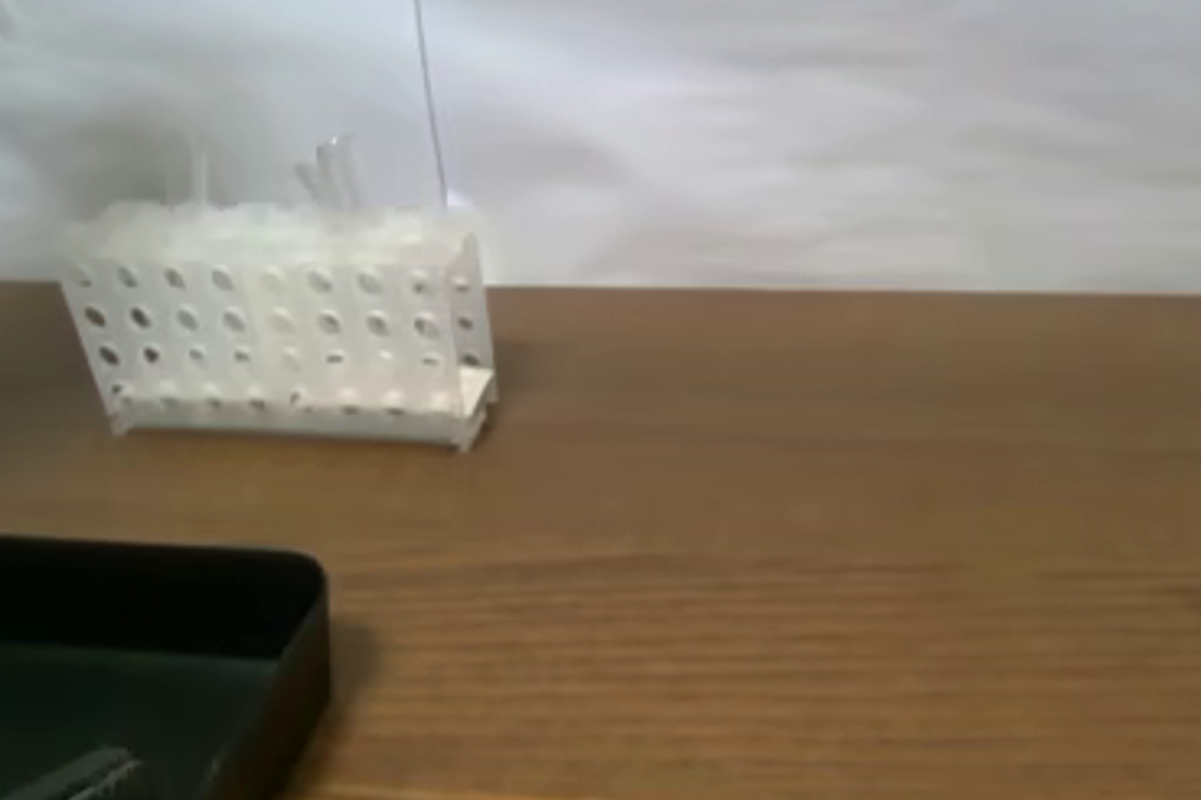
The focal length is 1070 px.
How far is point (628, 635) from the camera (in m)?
0.377
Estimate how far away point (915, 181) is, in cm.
58.5
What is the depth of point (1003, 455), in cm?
47.2
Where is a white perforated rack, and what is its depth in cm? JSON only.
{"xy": [301, 331], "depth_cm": 46.2}
